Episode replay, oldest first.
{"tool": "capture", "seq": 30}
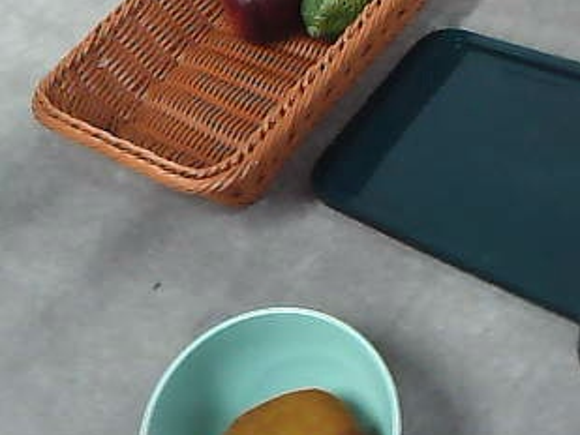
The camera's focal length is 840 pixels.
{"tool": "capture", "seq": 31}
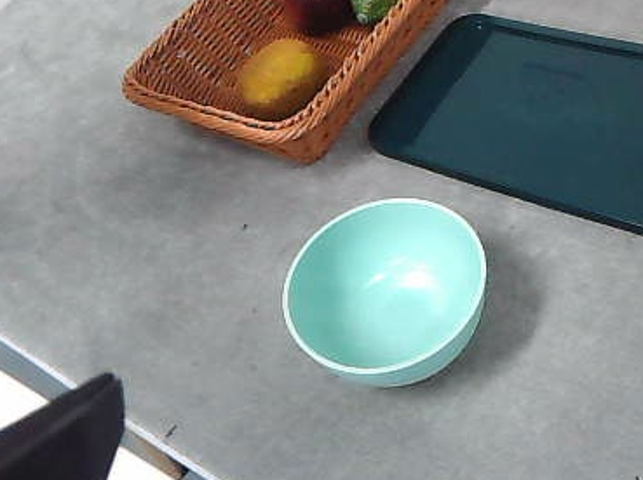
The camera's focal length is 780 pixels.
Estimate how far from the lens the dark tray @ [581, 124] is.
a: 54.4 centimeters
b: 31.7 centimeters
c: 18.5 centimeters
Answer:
a
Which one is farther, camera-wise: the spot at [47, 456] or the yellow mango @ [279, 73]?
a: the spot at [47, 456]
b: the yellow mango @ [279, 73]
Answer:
b
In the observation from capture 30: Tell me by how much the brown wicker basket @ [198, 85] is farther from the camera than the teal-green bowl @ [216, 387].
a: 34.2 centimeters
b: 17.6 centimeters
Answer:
b
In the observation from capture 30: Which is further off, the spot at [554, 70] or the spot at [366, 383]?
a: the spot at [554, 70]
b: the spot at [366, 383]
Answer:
a
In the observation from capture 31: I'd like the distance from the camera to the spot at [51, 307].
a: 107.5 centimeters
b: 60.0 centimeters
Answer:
b
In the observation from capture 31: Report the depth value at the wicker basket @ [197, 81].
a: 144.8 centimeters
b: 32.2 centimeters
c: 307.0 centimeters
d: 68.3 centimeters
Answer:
d
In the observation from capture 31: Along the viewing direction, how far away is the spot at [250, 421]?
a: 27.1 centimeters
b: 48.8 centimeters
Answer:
b
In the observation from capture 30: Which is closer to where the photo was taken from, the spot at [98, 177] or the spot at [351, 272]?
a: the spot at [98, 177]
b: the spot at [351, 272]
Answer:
b
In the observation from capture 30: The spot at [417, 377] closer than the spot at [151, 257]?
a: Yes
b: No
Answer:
a
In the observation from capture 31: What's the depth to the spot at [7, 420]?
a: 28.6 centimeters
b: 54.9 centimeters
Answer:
b
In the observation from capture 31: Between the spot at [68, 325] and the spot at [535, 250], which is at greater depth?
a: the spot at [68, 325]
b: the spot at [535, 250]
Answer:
a
